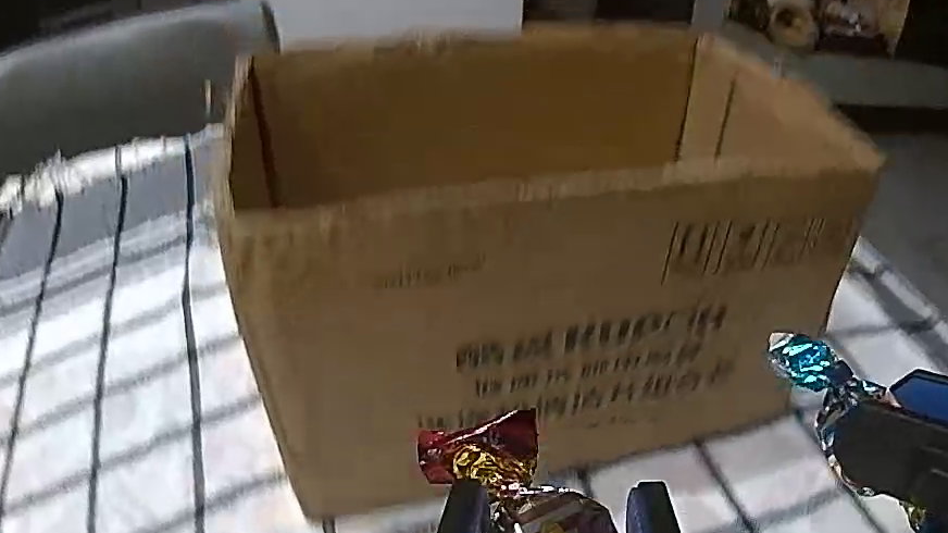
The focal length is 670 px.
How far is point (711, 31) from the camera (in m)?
2.455
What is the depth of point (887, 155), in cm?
236.1
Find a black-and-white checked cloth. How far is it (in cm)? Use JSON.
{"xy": [73, 503], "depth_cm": 24.9}
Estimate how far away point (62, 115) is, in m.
0.501
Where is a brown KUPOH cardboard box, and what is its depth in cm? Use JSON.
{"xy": [579, 223], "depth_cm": 19.6}
